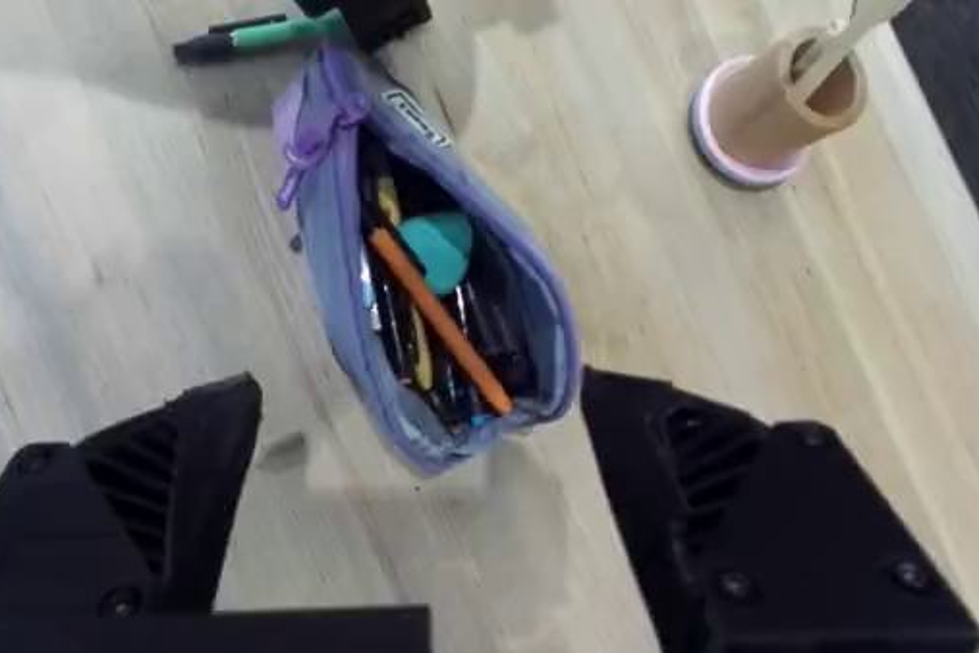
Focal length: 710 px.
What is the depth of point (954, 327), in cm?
45.5
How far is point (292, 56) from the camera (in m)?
0.399
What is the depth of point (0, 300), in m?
0.359
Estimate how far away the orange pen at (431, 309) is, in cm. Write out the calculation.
Actual span ≈ 11.3 cm
Opposite edges: (374, 230), (506, 412)
Span in the image = √((506 - 374)² + (412 - 230)²) = 225 px
Distance = focal length × actual span / span in the image = 710 × 11.3 / 225 = 35.7 cm
